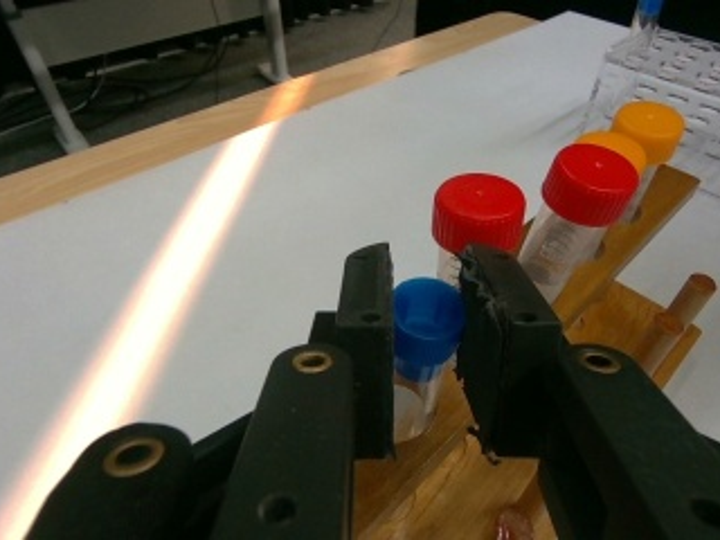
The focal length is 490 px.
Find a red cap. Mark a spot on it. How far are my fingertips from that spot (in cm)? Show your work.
Where the fingertips would meet: at (422, 303), depth: about 11.4 cm
Red cap: at (478, 201), depth: about 9.6 cm
Forward = object depth - fingertip depth = 9.6 - 11.4 = -1.8 cm
Right of the fingertips: about 1.0 cm
Down from the fingertips: about -2.1 cm
Straight-line distance = sqrt(forward^2 + right^2 + down^2) = sqrt((-1.8)^2 + 1.0^2 + (-2.1)^2) = 2.9 cm
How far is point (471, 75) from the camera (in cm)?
47.2
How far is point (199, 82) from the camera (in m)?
1.869
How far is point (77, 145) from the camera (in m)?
1.469
